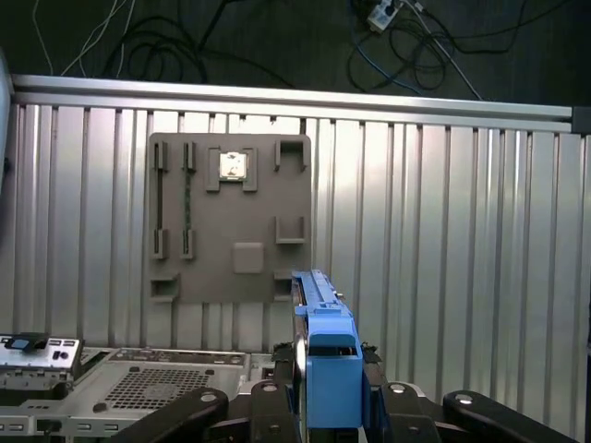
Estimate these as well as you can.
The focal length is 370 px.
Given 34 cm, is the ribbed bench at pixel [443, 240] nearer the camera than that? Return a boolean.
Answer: False
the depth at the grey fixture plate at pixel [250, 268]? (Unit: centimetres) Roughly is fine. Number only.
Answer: 47
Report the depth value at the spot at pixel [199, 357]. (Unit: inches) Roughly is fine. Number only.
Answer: 18
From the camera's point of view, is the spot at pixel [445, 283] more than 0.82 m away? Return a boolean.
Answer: False
